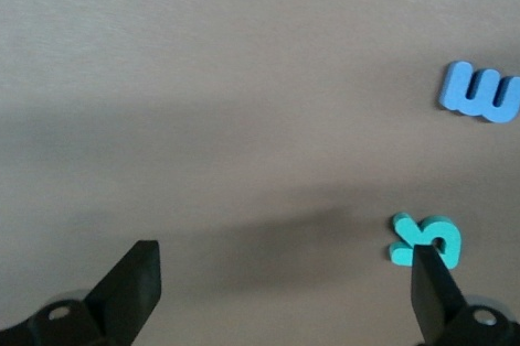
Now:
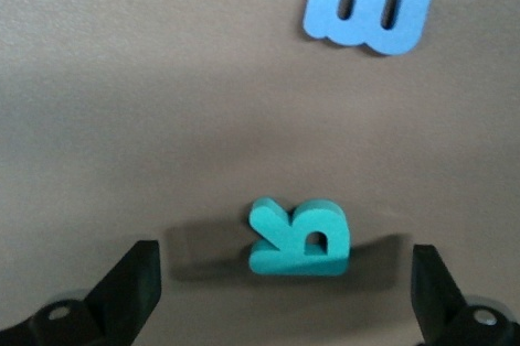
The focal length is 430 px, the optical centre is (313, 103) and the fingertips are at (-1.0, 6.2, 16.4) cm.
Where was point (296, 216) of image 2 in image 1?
[425, 226]
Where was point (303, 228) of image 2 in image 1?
[430, 234]
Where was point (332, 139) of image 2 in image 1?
[452, 175]
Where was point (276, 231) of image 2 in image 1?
[411, 235]
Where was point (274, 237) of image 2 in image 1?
[410, 239]
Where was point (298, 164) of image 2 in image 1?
[427, 191]
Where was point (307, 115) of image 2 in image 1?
[437, 158]
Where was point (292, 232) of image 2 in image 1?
[423, 237]
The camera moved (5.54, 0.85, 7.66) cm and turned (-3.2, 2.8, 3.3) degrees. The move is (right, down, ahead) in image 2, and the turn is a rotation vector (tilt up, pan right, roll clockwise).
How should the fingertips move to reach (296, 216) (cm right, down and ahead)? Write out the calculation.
In image 1: (425, 226)
Lens distortion: small
With the camera's turn undone = (425, 226) rotated by (3.2, -2.8, -3.3) degrees = (407, 193)
Disparity in x = 407 - 296 = 111 px
Pixels from centre = 407 - 313 = 94 px
Depth = (focal length · move right - pixels from centre · move ahead) / disparity = (430 · 5.54 - 94 · 7.66) / 111 = (2382.2 - 720.04) / 111 = 1662.16 / 111 = 15.0 cm
Right of the camera = (x - centre x) · depth / focal length = (296 - 313) · 15.0 / 430 = -0.6 cm
Down from the camera = (y - centre y) · depth / focal length = (216 - 103) · 15.0 / 430 = 3.9 cm
From the fingertips = (right, down, depth) - fingertips = (-0.6, 3.9, 15.0) - (-1.0, 6.2, 16.4) = (0.4, -2.3, -1.4) cm
Is that point where the fingertips would close? no
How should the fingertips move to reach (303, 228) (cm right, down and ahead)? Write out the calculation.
In image 1: (430, 234)
Lens distortion: small
With the camera's turn undone = (430, 234) rotated by (3.2, -2.8, -3.3) degrees = (413, 201)
Disparity in x = 413 - 303 = 110 px
Pixels from centre = 413 - 313 = 100 px
Depth = (focal length · move right - pixels from centre · move ahead) / disparity = (430 · 5.54 - 100 · 7.66) / 110 = (2382.2 - 766) / 110 = 1616.2 / 110 = 14.7 cm
Right of the camera = (x - centre x) · depth / focal length = (303 - 313) · 14.7 / 430 = -0.3 cm
Down from the camera = (y - centre y) · depth / focal length = (228 - 103) · 14.7 / 430 = 4.3 cm
From the fingertips = (right, down, depth) - fingertips = (-0.3, 4.3, 14.7) - (-1.0, 6.2, 16.4) = (0.7, -1.9, -1.7) cm
Is that point where the fingertips would close? no
